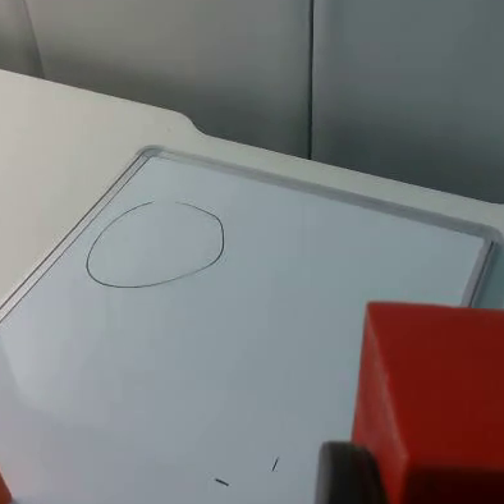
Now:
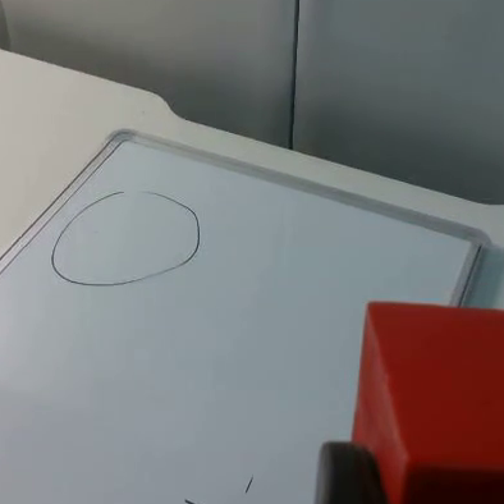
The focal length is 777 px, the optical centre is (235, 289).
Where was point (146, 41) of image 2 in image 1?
[170, 64]
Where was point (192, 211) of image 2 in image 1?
[216, 218]
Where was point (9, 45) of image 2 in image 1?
[42, 73]
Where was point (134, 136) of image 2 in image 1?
[162, 151]
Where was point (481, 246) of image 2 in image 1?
[494, 243]
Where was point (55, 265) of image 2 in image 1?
[90, 270]
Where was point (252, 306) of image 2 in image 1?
[275, 303]
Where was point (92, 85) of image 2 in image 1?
[121, 106]
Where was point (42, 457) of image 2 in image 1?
[81, 443]
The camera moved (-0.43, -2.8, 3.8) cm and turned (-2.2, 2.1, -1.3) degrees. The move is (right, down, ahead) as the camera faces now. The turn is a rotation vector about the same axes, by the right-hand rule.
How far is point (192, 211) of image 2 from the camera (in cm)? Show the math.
Match in image 1: (216, 218)
Lens distortion: small
With the camera's turn undone = (216, 218) rotated by (2.2, -2.1, 1.3) degrees = (189, 187)
Shift in y = 187 - 211 = -24 px
Pixels from centre = 187 - 289 = -102 px
Depth = (focal length × move down - pixels from centre × move ahead) / shift = (777 × (-2.8) - (-102) × 3.8) / (-24) = (-2175.6 - (-387.6)) / (-24) = -1788 / (-24) = 74.5 cm
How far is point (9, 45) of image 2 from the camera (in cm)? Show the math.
Match in image 1: (42, 73)
Lens distortion: small
With the camera's turn undone = (42, 73) rotated by (2.2, -2.1, 1.3) degrees = (14, 33)
Shift in y = 33 - 45 = -12 px
Pixels from centre = 33 - 289 = -256 px
Depth = (focal length × move down - pixels from centre × move ahead) / shift = (777 × (-2.8) - (-256) × 3.8) / (-12) = (-2175.6 - (-972.8)) / (-12) = -1202.8 / (-12) = 100.2 cm
